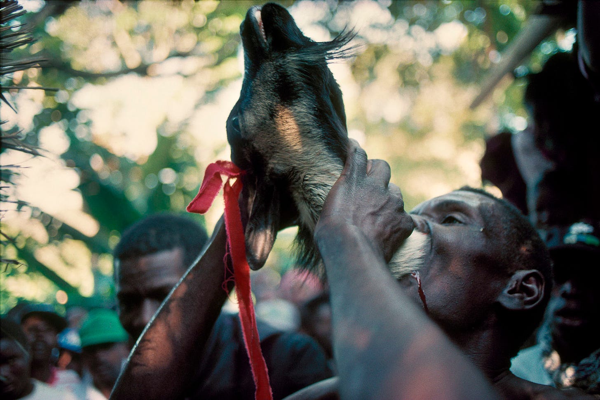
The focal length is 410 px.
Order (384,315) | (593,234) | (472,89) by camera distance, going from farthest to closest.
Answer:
1. (472,89)
2. (593,234)
3. (384,315)

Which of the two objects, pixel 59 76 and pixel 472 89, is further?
pixel 472 89

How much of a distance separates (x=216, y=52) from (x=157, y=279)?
18.0ft

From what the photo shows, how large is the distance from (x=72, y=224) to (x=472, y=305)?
340 inches

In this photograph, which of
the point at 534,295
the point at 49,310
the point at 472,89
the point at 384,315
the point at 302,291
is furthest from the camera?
the point at 472,89

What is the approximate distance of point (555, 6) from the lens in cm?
293

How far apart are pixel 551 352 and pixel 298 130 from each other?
7.66ft

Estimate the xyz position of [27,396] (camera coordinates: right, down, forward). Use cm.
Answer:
(-208, 150, 316)

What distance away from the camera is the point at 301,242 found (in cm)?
154

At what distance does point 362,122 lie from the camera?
1416cm

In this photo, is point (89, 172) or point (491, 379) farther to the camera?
point (89, 172)

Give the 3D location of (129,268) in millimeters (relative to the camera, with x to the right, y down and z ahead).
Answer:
(-1064, 430, 2580)

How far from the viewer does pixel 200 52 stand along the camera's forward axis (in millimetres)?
6875

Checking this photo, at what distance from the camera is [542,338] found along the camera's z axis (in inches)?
109

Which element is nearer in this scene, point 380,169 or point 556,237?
point 380,169

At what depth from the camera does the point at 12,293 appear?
340cm

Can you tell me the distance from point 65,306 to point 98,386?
154 inches

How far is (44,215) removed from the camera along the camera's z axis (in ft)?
15.4

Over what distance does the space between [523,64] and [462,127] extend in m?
8.26

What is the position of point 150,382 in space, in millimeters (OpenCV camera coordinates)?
(-565, 689, 1562)

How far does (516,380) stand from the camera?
1628 mm

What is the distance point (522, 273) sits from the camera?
64.4 inches

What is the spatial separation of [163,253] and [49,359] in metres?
2.51
